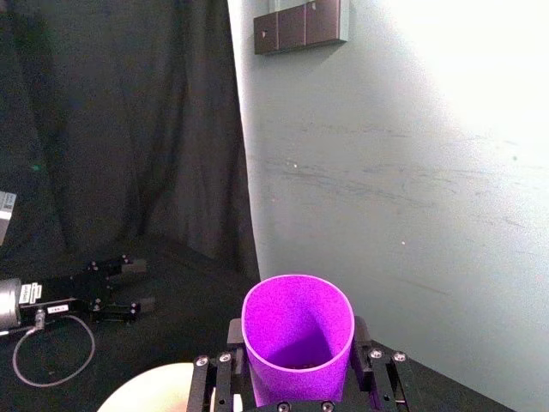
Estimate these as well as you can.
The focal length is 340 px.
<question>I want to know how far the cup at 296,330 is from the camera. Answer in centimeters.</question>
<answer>17.3cm.</answer>
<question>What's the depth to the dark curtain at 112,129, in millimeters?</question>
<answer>820mm.</answer>
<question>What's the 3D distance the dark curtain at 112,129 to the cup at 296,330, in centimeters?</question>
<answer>80.4cm.</answer>
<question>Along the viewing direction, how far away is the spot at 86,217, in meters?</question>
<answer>0.830m.</answer>
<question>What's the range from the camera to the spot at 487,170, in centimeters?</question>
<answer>60.3cm.</answer>
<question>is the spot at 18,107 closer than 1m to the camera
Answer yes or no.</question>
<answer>Yes.</answer>
